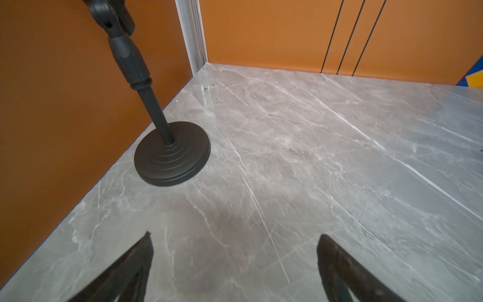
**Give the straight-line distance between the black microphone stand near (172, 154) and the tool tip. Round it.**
18 cm.

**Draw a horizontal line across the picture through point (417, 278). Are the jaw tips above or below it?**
Above.

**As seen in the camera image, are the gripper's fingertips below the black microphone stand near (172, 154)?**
Yes.

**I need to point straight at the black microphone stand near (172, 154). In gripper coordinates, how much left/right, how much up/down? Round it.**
Left by 9 cm; down by 3 cm.

